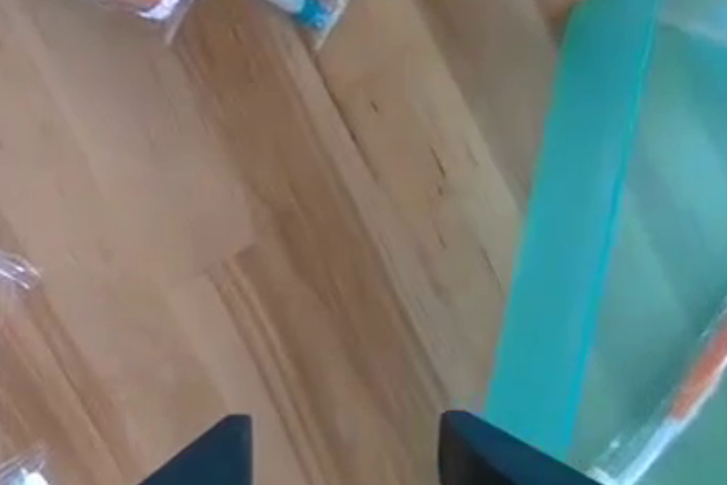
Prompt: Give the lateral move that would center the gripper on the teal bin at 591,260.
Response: Approximately 7.6 centimetres right.

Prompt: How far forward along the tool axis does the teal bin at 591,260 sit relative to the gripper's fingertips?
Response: 9.6 centimetres in the pointing direction.

